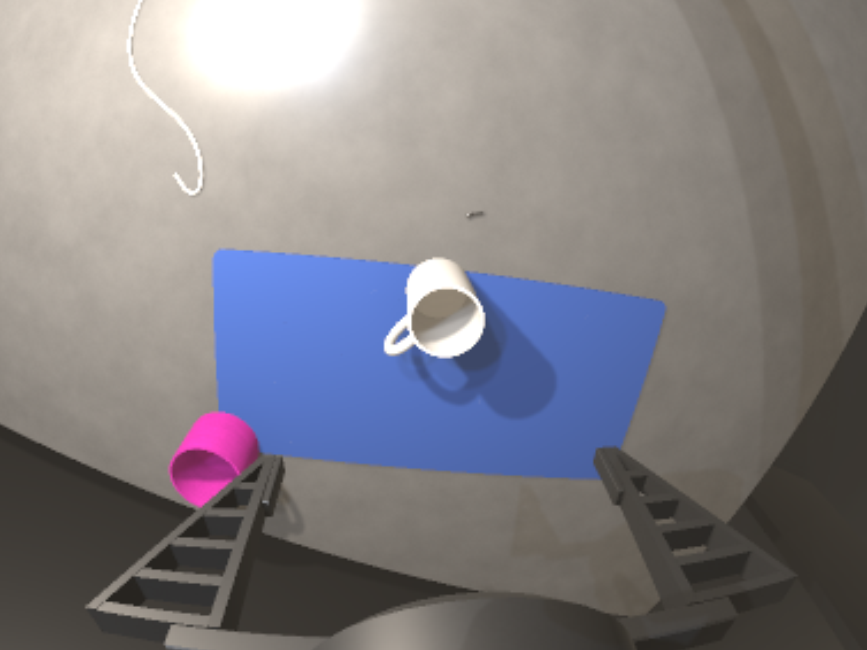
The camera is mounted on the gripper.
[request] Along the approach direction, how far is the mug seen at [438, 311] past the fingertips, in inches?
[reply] about 15.2 in
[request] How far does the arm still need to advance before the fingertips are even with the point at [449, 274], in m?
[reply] about 0.328 m
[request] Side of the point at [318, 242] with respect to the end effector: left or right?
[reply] left
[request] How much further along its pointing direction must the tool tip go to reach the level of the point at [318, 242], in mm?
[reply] about 394 mm
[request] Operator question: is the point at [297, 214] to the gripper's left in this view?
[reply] yes
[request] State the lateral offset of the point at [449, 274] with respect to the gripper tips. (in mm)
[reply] right 33 mm
